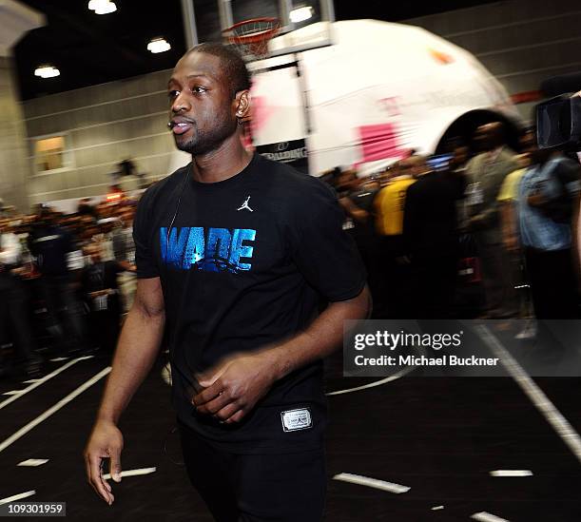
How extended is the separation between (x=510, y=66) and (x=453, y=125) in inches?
265

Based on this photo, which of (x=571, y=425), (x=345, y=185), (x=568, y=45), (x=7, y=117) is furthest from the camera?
(x=568, y=45)

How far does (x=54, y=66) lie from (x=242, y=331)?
60.1 ft

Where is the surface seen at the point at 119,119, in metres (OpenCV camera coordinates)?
(-4.72, -3.91, 19.39)

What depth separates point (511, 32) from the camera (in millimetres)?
16009

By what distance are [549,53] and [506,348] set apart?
463 inches

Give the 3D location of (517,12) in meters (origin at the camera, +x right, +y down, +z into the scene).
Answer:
(5.14, -5.62, 15.90)

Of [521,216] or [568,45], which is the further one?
[568,45]

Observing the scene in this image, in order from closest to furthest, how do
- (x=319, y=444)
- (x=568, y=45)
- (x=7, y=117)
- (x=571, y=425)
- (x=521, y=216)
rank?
1. (x=319, y=444)
2. (x=571, y=425)
3. (x=521, y=216)
4. (x=7, y=117)
5. (x=568, y=45)

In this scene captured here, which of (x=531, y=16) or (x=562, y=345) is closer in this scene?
(x=562, y=345)

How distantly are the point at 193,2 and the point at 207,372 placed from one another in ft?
24.1

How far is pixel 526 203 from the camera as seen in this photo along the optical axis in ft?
18.1

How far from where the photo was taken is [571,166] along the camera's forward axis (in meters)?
5.11

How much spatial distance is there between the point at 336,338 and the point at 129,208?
21.7 feet

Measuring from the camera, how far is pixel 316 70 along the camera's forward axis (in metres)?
10.1

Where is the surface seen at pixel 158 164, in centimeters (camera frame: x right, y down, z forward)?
(-355, -258, 1886)

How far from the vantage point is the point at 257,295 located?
6.03 feet

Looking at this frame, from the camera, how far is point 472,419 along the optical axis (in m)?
4.67

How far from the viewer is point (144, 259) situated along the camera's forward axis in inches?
82.2

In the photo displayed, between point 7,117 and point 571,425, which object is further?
point 7,117

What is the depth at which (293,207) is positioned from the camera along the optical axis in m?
1.80

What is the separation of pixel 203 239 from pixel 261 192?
0.64ft

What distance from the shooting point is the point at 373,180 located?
25.9 feet
